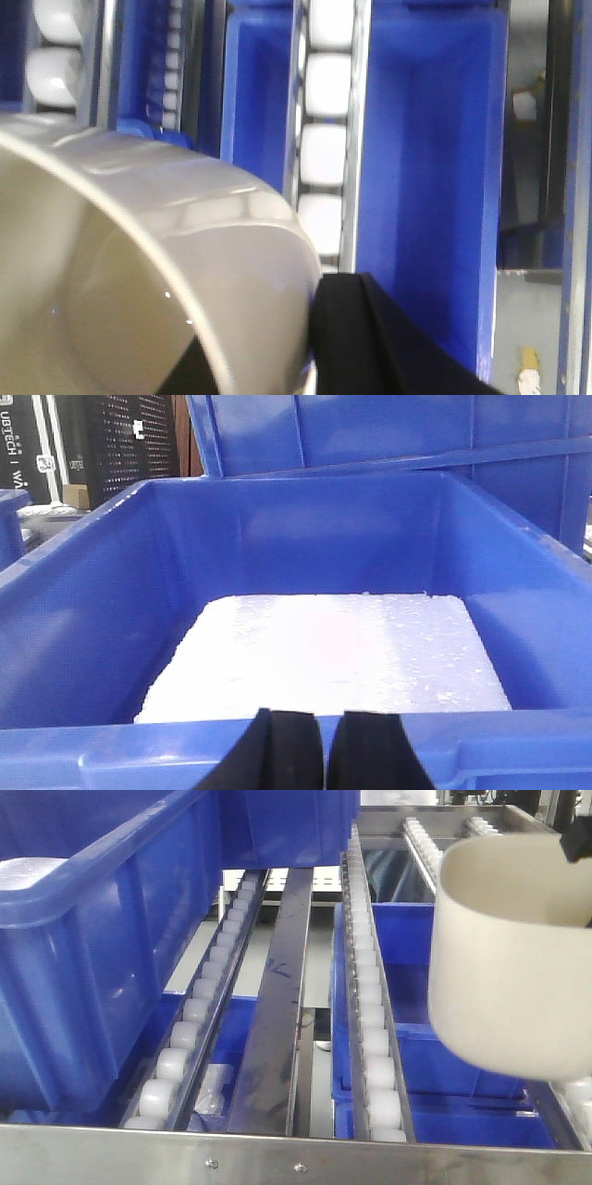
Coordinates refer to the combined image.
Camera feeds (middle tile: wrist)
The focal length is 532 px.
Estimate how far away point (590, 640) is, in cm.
27.7
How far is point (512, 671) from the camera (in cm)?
38.4
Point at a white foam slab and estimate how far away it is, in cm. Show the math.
Location: (324, 654)
Edges: (172, 660), (484, 649)
Size in the image = sqrt((484 - 172)**2 + (660 - 649)**2) = 312 px
Physical size ~ 24.9 cm
Depth = focal length * physical size / size in the image = 532 * 24.9 / 312 = 42.5 cm
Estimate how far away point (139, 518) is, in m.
0.550
